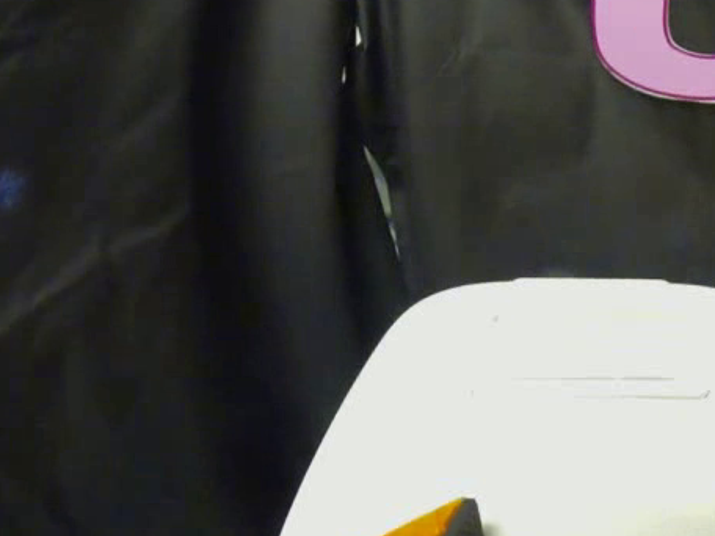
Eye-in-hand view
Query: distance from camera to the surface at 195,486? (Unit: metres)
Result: Around 0.54 m.
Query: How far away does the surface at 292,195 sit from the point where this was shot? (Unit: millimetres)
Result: Around 632 mm.
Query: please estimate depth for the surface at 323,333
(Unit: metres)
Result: Around 0.70 m.
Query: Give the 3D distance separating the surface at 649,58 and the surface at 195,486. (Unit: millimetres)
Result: Around 778 mm.
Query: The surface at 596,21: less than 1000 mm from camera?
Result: Yes.
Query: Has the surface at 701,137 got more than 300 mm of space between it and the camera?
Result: Yes.
